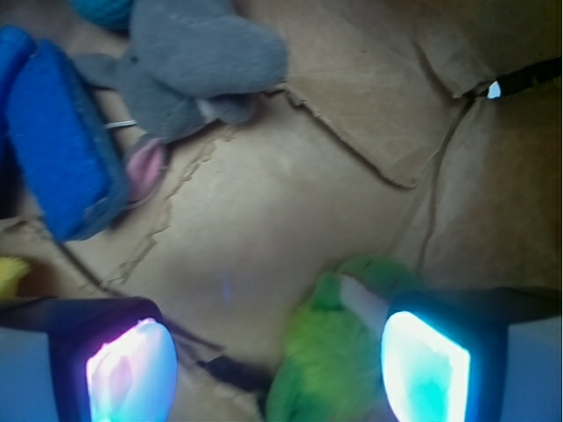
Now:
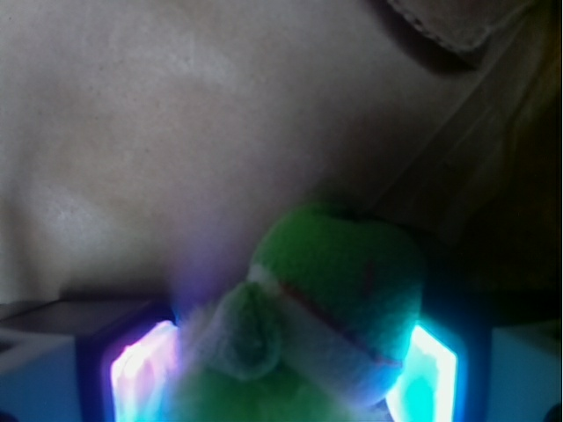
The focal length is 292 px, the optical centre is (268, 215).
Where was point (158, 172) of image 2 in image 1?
[308, 242]
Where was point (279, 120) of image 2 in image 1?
[349, 217]
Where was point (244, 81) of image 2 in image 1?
[336, 206]
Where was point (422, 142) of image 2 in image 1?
[400, 217]
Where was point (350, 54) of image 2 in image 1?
[370, 191]
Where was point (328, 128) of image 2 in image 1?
[367, 218]
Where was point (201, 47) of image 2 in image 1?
[320, 196]
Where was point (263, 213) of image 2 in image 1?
[348, 252]
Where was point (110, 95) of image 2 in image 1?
[289, 216]
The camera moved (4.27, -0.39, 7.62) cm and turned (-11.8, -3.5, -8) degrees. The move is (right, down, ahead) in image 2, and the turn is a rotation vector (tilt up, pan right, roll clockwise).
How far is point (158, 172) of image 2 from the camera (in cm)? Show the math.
In image 1: (308, 242)
Lens distortion: small
Without the rotation = (308, 242) rotated by (11.8, 3.5, 8) degrees = (326, 188)
Disparity in x = 326 - 158 = 168 px
Pixels from centre = 326 - 268 = 58 px
Depth = (focal length × move right - pixels from centre × move ahead) / disparity = (292 × 4.27 - 58 × 7.62) / 168 = (1246.84 - 441.96) / 168 = 804.88 / 168 = 4.8 cm
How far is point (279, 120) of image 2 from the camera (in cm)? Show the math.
In image 1: (349, 217)
Lens distortion: small
Without the rotation = (349, 217) rotated by (11.8, 3.5, 8) degrees = (373, 169)
Disparity in x = 373 - 279 = 94 px
Pixels from centre = 373 - 268 = 105 px
Depth = (focal length × move right - pixels from centre × move ahead) / disparity = (292 × 4.27 - 105 × 7.62) / 94 = (1246.84 - 800.1) / 94 = 446.74 / 94 = 4.8 cm
